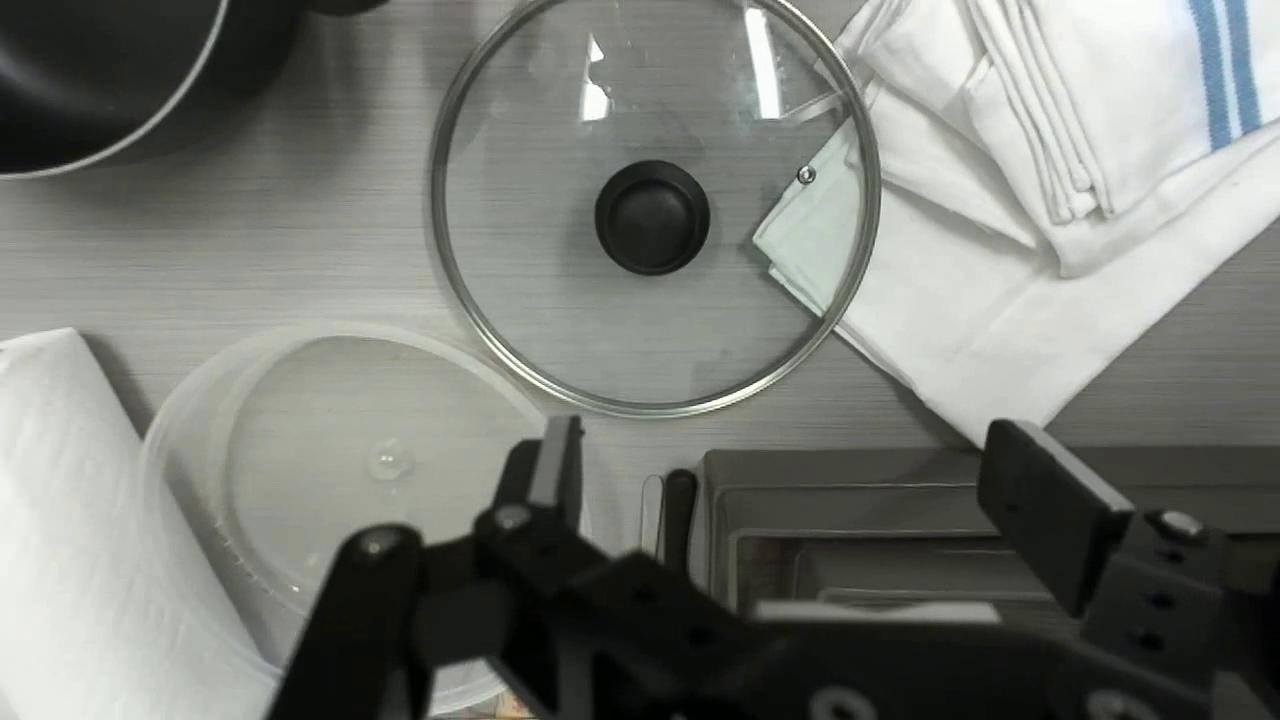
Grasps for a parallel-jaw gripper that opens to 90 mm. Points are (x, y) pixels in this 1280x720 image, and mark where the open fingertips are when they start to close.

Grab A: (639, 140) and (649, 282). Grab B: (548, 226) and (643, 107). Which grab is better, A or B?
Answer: A

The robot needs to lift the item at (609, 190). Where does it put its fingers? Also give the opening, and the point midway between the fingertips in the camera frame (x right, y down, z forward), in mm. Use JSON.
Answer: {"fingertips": [[577, 221], [724, 204]], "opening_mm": 80, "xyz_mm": [5, -80, 395]}

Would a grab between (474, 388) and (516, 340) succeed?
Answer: Yes

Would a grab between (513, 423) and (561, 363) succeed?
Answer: Yes

